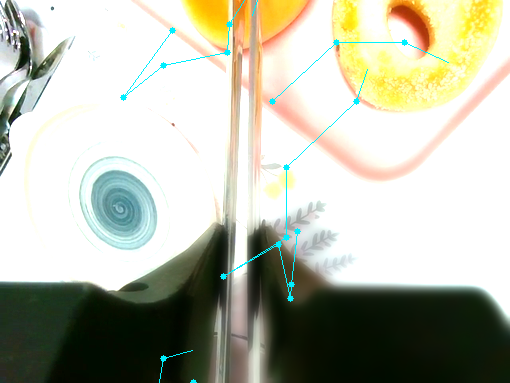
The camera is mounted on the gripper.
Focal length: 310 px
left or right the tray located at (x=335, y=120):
Right
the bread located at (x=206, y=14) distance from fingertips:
0.135 metres
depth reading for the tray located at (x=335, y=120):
0.217 metres
